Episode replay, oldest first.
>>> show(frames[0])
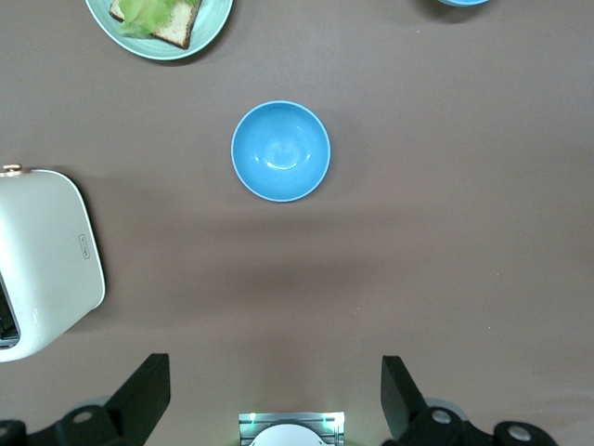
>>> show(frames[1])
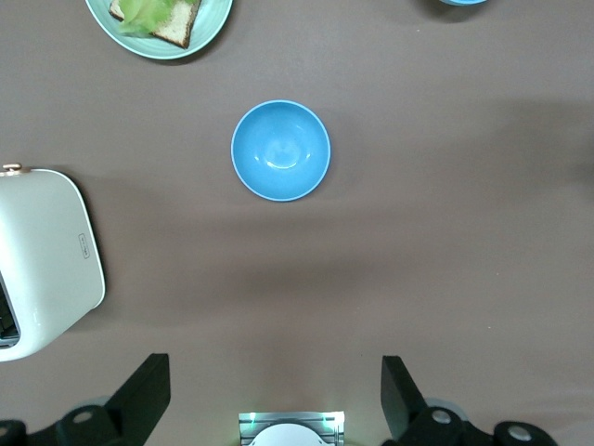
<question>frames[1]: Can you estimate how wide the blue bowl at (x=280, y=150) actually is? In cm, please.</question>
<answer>14 cm</answer>
